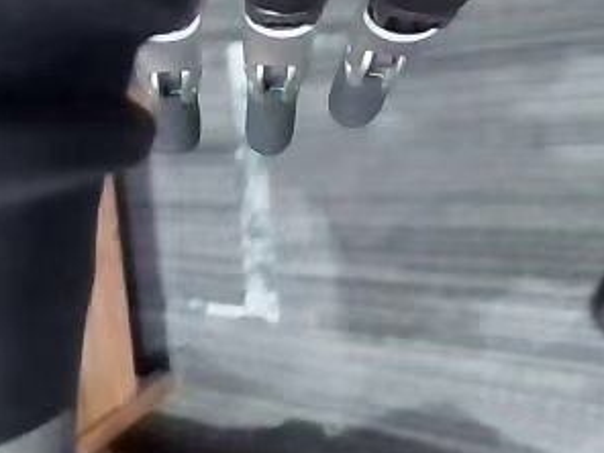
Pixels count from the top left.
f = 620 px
Prompt: Could you work out the distance between the point at column 186, row 278 and the point at column 107, row 43 in cm?
Response: I get 69.9 cm.

Prompt: Please tell me the depth of the point at column 186, row 278 as seen from the camera. Use cm.
Response: That's 76.3 cm.

Prompt: What distance separates the point at column 576, row 168 from the camera in cm?
Response: Its depth is about 58.5 cm.

Prompt: Is the point at column 413, row 190 or is the point at column 54, row 5 the farther one from the camera?
Response: The point at column 413, row 190 is the more distant one.

Prompt: i need the depth for the point at column 245, row 252
Use cm.
Response: About 72.4 cm.

Prompt: Could you work out the distance between the point at column 245, row 252 and the point at column 305, row 221 in cm?
Response: approx 8.4 cm

Prompt: Is the point at column 107, row 43 in front of the point at column 305, row 221, as seen from the camera? (Y/N)
Response: Y

Prompt: Calculate the distance from the point at column 413, row 190 to the point at column 54, row 5. Use cm.
Response: Roughly 59.0 cm in a straight line.

